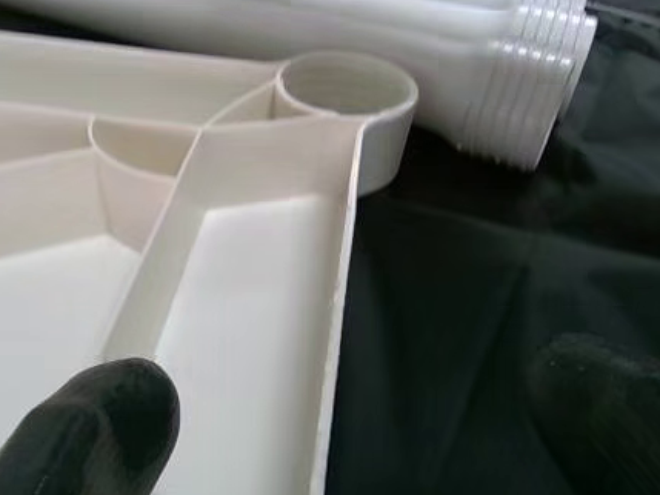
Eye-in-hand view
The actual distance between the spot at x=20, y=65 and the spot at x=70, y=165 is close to 8.0 cm.
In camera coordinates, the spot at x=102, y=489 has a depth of 7.0 cm.
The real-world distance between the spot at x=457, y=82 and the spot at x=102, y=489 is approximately 22.6 cm.
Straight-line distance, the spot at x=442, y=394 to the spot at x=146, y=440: 10.1 cm.
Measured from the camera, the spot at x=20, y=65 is 24.9 cm away.
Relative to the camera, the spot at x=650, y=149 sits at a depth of 28.5 cm.
